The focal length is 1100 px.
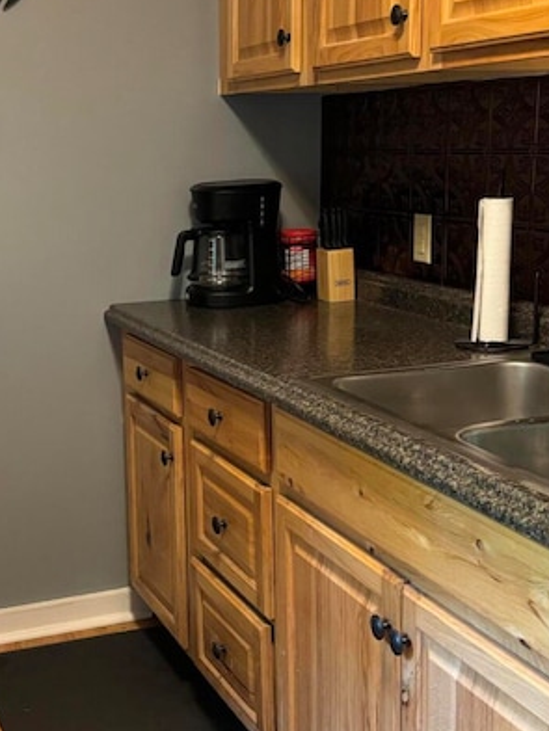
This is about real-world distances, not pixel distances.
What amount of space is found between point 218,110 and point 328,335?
857 millimetres

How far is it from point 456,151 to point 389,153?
27 cm

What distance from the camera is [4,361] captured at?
277 cm

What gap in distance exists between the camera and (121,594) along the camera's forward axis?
119 inches

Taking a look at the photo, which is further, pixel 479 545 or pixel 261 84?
pixel 261 84

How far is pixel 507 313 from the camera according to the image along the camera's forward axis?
2226 mm

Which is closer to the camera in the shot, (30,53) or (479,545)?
(479,545)

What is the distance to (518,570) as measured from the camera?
1.34 metres

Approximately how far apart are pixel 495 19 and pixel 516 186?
581mm

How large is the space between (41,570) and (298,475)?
127cm

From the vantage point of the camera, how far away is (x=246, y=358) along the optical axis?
212 cm

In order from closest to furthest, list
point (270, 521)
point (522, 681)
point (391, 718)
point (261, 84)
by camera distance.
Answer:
point (522, 681)
point (391, 718)
point (270, 521)
point (261, 84)

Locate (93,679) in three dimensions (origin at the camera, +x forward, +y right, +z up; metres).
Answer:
(2.68, -0.45, -0.78)

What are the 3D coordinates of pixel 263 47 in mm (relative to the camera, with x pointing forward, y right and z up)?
(2601, -28, 757)

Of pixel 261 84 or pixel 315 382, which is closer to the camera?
pixel 315 382

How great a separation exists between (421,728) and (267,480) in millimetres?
588

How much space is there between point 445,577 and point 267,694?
0.76 meters

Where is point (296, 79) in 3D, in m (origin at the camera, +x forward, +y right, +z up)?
(2.47, 0.05, 0.64)

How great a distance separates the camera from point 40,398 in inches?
111

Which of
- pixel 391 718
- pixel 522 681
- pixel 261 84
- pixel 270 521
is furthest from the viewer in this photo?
pixel 261 84

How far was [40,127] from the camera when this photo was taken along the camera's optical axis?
2699mm

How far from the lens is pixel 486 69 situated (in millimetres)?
1990

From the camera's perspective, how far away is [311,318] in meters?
2.57
